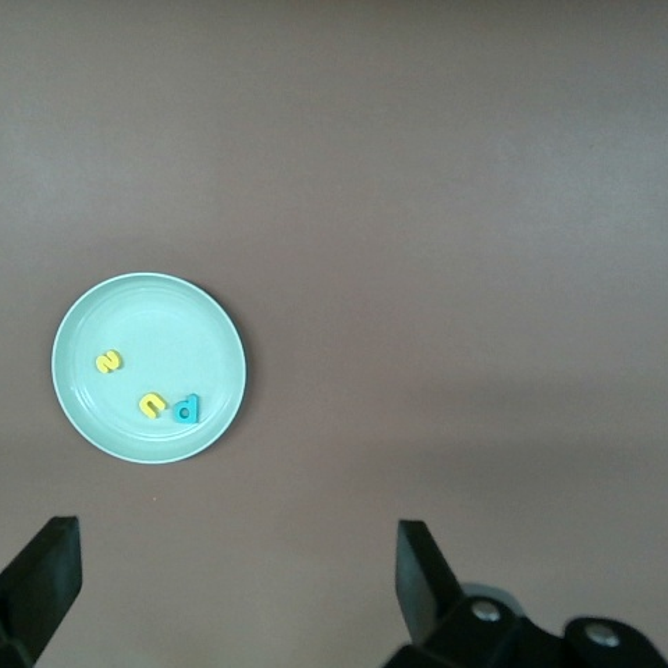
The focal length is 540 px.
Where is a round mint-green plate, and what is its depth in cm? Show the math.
Location: (174, 340)
Endpoints: (52, 368), (245, 368)
Size in pixels = 245 - 52 = 193 px
True size: about 19.8 cm
Depth = focal length * true size / size in pixels = 540 * 19.8 / 193 = 55.4 cm
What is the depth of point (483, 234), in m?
0.55
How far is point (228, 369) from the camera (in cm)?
56.2
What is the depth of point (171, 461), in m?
0.56
